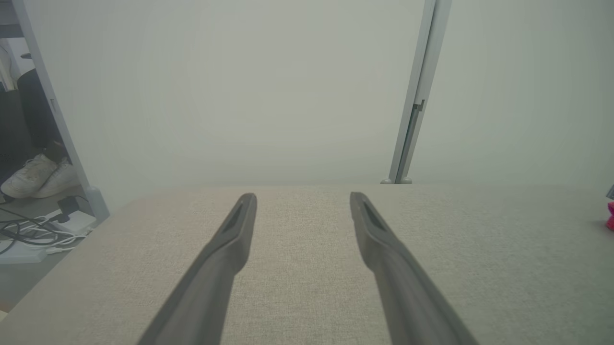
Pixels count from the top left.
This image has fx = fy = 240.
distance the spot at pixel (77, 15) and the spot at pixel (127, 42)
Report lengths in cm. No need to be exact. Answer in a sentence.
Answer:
It's about 12cm.
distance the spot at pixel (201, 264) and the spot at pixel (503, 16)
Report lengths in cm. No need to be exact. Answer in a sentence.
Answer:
It's about 94cm.
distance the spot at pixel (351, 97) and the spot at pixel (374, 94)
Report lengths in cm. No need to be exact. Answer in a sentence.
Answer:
It's about 7cm.
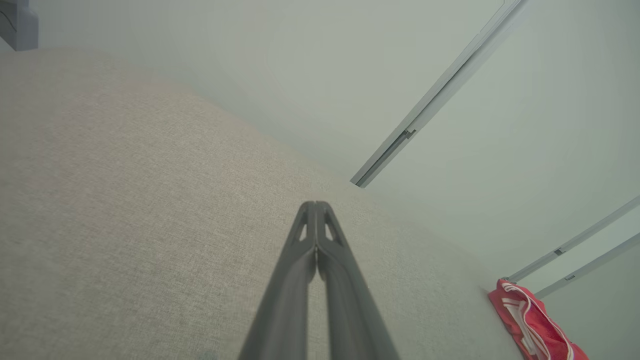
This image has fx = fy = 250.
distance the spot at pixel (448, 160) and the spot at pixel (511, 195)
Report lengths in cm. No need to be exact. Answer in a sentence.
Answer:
It's about 35cm.
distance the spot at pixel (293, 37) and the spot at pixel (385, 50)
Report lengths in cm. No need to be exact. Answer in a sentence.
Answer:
It's about 24cm.
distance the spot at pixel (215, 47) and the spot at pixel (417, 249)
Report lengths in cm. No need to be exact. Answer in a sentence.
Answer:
It's about 66cm.
